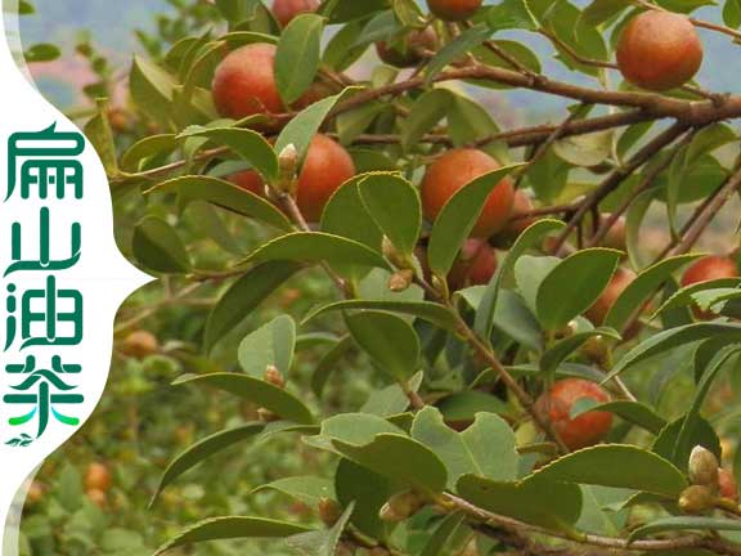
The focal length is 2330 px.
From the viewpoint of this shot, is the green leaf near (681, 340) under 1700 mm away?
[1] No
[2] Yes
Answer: 2
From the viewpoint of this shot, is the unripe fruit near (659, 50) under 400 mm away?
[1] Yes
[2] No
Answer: 2
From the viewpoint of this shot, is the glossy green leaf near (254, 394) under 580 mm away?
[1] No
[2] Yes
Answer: 1
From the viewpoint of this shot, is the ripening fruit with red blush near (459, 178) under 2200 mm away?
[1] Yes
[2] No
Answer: 1
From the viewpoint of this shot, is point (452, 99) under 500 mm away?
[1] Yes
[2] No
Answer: 2
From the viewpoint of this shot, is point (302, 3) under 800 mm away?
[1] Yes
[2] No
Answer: 2
